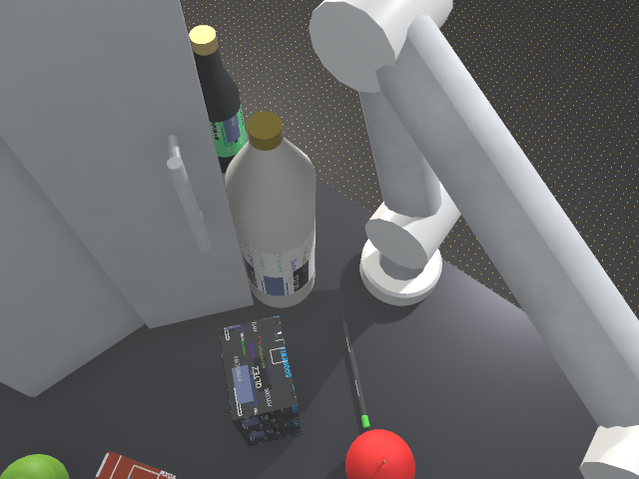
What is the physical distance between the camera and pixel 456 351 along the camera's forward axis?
0.704m

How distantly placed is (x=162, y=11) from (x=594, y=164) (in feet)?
5.347

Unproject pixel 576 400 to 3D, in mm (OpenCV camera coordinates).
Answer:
(310, 194, 677)

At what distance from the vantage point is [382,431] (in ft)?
1.995

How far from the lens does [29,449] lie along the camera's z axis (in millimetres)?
644

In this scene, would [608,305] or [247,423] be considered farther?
[247,423]

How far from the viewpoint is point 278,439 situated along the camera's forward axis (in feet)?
2.139

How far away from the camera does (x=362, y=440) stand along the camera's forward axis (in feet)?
1.964

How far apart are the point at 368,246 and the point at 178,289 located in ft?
0.817

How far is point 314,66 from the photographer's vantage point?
1.844m

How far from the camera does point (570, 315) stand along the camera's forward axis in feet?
1.224

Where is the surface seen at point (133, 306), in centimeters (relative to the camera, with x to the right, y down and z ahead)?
(-21.3, 7.7, 64.4)

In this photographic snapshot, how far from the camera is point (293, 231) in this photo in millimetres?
559

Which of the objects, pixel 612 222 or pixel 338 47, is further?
pixel 612 222

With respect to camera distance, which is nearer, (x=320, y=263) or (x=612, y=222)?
(x=320, y=263)

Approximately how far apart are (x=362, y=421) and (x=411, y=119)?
38.6 centimetres

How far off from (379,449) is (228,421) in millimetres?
187
